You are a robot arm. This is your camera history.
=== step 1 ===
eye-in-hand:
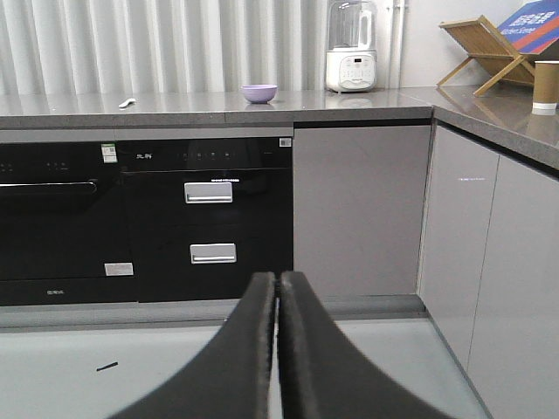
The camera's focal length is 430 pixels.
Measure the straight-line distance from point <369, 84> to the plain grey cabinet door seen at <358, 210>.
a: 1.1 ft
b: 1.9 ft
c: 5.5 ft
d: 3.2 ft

b

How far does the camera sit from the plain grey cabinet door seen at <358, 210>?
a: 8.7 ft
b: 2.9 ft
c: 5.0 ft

c

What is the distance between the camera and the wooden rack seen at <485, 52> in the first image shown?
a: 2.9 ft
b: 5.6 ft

b

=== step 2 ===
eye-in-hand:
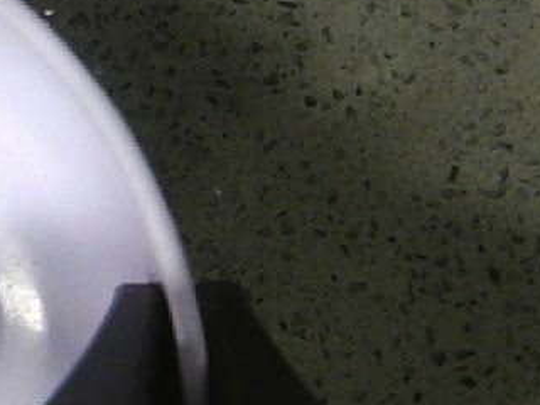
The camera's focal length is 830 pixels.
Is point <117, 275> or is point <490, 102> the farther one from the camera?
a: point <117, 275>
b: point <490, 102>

b

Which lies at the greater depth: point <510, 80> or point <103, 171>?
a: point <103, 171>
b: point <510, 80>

b

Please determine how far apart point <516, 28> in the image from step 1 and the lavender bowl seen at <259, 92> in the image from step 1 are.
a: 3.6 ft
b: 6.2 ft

a

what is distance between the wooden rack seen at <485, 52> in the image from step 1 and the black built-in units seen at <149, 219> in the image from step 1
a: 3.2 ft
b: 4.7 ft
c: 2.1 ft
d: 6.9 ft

b

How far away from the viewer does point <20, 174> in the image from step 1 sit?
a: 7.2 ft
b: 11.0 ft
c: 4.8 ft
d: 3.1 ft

c

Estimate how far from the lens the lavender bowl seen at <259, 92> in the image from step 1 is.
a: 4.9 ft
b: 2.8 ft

a

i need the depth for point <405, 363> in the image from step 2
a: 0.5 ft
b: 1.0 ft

a

